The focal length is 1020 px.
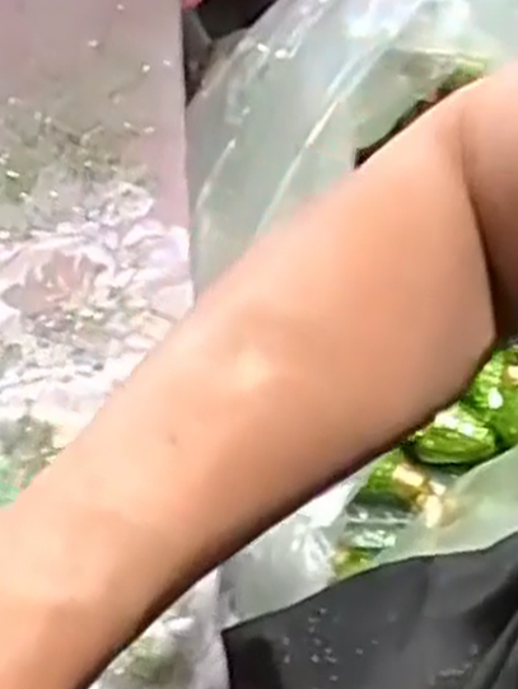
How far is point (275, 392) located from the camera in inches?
10.33

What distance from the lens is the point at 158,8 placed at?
689 mm

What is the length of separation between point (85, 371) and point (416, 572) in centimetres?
19.1

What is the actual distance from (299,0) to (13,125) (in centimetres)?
23.4

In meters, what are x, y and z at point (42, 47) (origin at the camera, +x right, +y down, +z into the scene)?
(-0.138, -0.189, 0.657)

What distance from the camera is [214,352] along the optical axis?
0.883ft

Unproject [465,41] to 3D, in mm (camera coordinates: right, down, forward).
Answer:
(153, -226, 773)

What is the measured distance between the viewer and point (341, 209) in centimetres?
28.5

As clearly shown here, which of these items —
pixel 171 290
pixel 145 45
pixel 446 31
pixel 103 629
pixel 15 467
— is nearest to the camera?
pixel 103 629

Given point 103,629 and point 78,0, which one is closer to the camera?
point 103,629

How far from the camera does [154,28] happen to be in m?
0.673

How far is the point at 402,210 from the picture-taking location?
0.914 feet

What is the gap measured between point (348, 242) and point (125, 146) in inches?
14.19

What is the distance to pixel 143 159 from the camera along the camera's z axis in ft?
1.990

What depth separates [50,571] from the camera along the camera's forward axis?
23.7 cm

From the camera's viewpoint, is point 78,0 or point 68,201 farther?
point 78,0

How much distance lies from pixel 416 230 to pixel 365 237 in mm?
14

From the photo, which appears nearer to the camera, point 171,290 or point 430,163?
point 430,163

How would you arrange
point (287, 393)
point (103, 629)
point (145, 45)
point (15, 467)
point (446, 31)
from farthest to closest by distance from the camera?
point (446, 31)
point (145, 45)
point (15, 467)
point (287, 393)
point (103, 629)

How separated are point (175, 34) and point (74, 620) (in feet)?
1.691

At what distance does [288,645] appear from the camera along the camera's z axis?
45.5cm

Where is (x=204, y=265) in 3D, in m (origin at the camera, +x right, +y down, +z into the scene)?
(-0.039, -0.056, 0.732)

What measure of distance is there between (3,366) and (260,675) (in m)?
0.202
